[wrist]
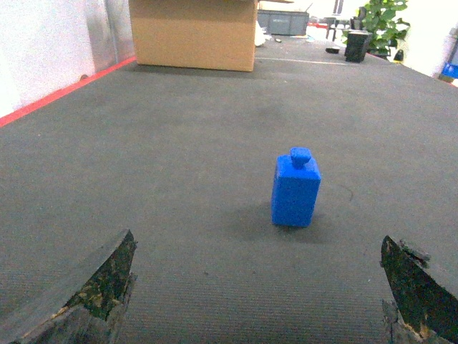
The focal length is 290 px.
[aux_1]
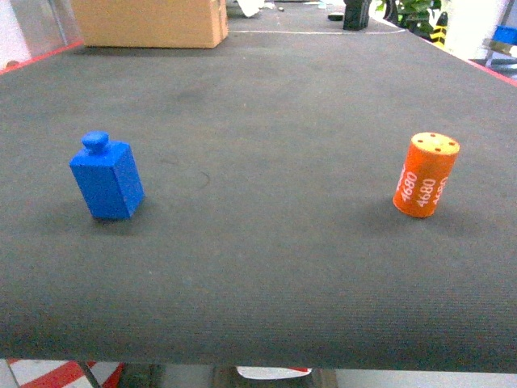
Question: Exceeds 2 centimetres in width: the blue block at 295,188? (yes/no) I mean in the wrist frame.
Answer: yes

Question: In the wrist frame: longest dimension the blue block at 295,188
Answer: My estimate is 9.3 centimetres.

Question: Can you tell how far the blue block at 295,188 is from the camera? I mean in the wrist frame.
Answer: Roughly 31.5 centimetres from the viewpoint.

